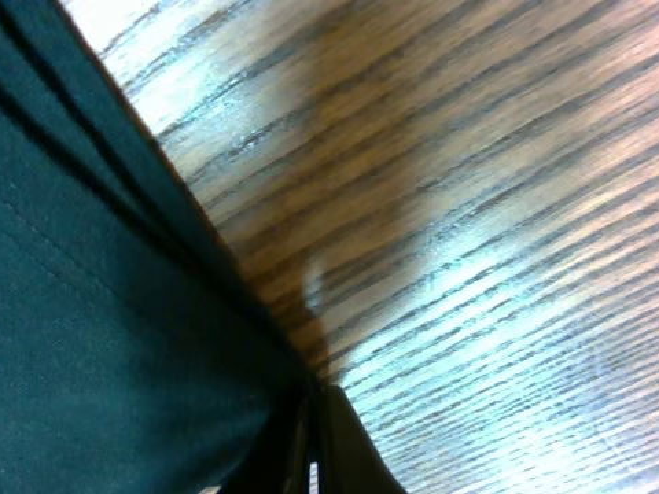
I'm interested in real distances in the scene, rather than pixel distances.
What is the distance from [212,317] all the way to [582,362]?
0.081 meters

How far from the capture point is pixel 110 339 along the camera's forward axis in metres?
0.092

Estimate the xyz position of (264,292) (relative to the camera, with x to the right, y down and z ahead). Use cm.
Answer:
(-1.3, 0.9, 9.0)

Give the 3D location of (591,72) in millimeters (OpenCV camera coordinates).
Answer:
(42, -28, 74)

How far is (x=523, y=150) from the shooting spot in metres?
0.079

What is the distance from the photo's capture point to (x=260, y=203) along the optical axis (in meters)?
0.082

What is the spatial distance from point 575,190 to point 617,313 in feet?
0.100

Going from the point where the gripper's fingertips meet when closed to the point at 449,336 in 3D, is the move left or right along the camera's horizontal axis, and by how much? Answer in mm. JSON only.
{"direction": "right", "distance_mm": 29}

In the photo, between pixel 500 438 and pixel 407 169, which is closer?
pixel 407 169

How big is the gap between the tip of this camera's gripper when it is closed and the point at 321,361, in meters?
0.010

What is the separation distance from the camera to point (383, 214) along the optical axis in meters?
0.083

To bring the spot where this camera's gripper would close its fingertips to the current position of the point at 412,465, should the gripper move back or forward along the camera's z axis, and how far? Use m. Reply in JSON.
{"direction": "forward", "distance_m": 0.018}

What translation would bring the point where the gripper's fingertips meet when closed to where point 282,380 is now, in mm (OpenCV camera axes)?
(-6, -5, 3)

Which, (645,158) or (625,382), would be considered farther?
(625,382)

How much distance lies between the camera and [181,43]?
7.0 cm

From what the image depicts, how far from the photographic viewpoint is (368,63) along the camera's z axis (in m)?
0.072

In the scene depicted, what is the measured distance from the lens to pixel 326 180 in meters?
0.080

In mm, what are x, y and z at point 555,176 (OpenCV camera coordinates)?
(40, -13, 81)

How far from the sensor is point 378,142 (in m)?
0.078

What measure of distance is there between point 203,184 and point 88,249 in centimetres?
2.7

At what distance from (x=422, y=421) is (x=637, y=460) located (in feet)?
0.183

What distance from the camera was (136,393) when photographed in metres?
0.098

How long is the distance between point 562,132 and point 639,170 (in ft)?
0.054

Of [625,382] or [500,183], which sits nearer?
[500,183]

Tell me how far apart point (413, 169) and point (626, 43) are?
3.8cm
